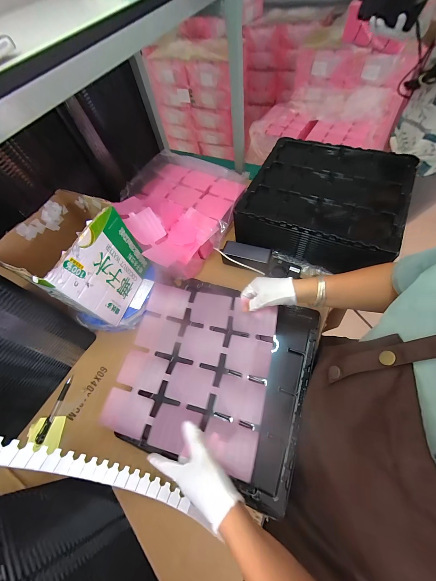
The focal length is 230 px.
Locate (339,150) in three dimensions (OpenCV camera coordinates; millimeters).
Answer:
(346, -398, 651)

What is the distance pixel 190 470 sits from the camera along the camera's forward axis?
0.343 metres

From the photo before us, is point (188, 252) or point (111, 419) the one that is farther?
point (188, 252)

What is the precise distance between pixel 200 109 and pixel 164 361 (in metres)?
2.020

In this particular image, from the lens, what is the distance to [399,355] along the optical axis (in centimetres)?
24.5

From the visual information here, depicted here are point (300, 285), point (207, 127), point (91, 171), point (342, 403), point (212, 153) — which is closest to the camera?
point (342, 403)

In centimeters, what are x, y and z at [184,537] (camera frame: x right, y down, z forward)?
(-6.2, 45.1, 42.9)

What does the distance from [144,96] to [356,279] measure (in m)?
0.857

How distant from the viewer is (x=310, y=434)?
0.338 meters

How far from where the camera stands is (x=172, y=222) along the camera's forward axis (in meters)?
0.626

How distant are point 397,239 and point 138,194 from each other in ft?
2.307

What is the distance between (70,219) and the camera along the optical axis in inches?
20.09

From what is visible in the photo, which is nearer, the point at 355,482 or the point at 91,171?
the point at 355,482

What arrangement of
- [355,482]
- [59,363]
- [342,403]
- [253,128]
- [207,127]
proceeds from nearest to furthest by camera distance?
[355,482], [342,403], [59,363], [253,128], [207,127]

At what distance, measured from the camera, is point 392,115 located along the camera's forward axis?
1417mm

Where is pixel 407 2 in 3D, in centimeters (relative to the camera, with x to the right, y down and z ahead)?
(51.3, -78.2, 61.4)

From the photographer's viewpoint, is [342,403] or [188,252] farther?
[188,252]

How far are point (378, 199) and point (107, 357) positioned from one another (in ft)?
2.515

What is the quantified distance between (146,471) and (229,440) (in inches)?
6.51

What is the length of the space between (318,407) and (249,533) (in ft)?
0.575

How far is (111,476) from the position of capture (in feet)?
1.293

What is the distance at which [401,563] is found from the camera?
0.186 metres

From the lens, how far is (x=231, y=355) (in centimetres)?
49.3
